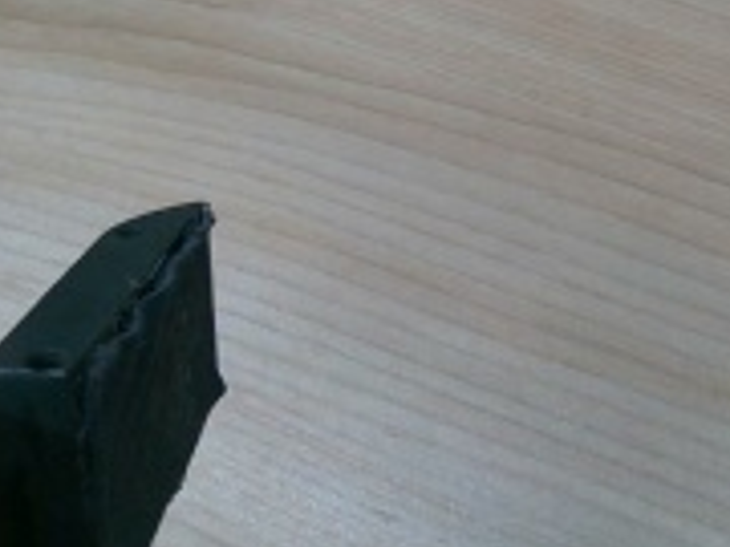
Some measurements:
<question>Where along the depth axis is point (395, 378), counting from the camera in cm? Leave out the unit.</question>
<answer>16.7</answer>
<question>Where along the depth axis is point (362, 188), counting from the camera in cm? Leave out the unit.</question>
<answer>19.0</answer>
<question>Where along the depth axis is point (127, 147), counting from the camera in cm? Leave out the unit.</question>
<answer>20.0</answer>
<question>Where along the depth axis is point (362, 544), counting from the camera in cm? Leave out the unit.</question>
<answer>15.2</answer>
<question>Where along the depth axis is point (188, 237), counting from the camera in cm? Leave out the unit.</question>
<answer>9.5</answer>
<question>Where along the depth axis is point (456, 293), counting from the camera in cm? Leave out the unit.</question>
<answer>17.6</answer>
